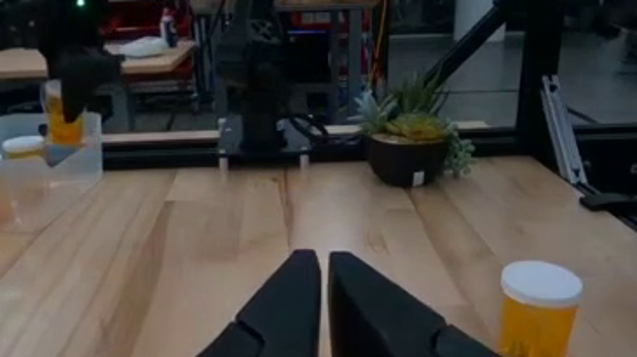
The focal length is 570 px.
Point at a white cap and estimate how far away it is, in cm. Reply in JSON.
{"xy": [541, 284], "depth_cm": 33.7}
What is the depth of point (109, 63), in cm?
56.5
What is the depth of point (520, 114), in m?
0.75
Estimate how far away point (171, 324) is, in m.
0.42
